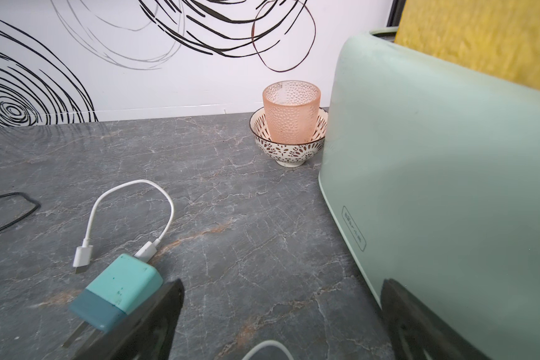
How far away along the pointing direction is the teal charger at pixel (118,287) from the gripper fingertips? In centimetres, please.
I'd say 4.5 centimetres.
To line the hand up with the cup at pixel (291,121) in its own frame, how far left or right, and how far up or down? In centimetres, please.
To center the cup at pixel (291,121) on the tool axis, the gripper moves 1.0 centimetres right and 2.6 centimetres up.
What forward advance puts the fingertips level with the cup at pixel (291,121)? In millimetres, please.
Close to 185 millimetres.
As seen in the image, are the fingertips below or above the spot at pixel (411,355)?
The fingertips appear above the spot at pixel (411,355) in the image.
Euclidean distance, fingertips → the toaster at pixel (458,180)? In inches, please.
About 3.5 inches.
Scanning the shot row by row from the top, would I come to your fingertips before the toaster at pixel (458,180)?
No.
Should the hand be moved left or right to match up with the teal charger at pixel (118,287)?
The answer is left.
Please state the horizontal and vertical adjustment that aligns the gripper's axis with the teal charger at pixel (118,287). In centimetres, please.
The gripper should go 12.8 centimetres left and 6.0 centimetres down.
